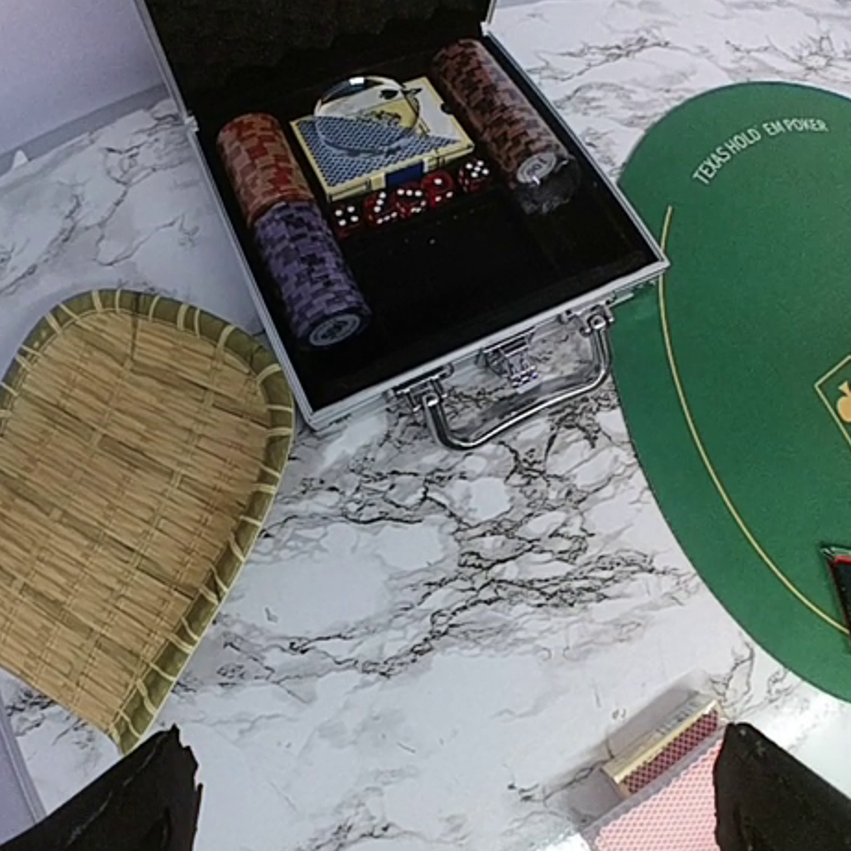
> Tell me which way the woven tray at [130, 460] should move sideways to be centred in the frame.
Right
> in the image, relative to the woven tray at [130, 460], is the case at [475, 279] left or right?
Right
> With respect to the image's vertical axis, is the case at [475, 279] displaced down or up from the woven tray at [130, 460]?
Up
